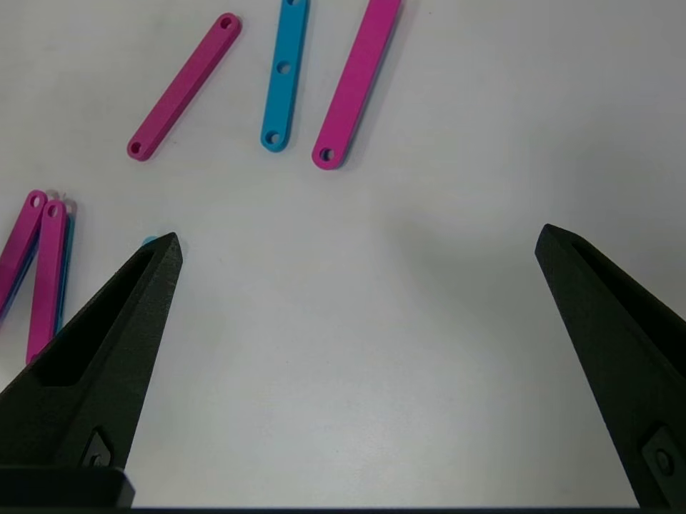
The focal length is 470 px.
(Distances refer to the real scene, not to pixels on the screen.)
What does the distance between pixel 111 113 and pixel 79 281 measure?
13.4 centimetres

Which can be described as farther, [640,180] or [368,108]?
[368,108]

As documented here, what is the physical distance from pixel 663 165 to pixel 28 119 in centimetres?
46.2

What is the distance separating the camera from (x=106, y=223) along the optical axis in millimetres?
344

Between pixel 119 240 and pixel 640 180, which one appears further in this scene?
pixel 119 240

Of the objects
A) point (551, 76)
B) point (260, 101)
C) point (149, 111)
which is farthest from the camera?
point (149, 111)

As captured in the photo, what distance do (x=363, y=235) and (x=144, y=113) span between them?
200mm

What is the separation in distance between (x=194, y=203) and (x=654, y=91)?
0.292 m

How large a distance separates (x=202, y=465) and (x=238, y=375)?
6.2cm

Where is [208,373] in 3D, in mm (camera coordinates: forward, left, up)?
(305, 90, -77)

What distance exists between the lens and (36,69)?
1.270 ft

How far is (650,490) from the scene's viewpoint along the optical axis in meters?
0.082

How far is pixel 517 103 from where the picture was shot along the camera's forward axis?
0.284 metres

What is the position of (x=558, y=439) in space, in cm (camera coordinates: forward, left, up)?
(25.0, -11.4, -9.7)

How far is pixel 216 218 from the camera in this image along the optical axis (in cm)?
32.2

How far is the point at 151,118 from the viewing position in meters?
0.339

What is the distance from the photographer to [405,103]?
0.301 m

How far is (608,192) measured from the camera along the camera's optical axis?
0.867ft

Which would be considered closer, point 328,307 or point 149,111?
point 328,307

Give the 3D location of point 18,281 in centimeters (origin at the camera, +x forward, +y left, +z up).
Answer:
(35.6, 25.8, -2.0)

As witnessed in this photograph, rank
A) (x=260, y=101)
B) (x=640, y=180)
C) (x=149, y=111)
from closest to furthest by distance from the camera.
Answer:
1. (x=640, y=180)
2. (x=260, y=101)
3. (x=149, y=111)

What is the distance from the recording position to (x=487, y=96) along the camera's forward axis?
28.9 cm

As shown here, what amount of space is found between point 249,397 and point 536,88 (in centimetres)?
25.9
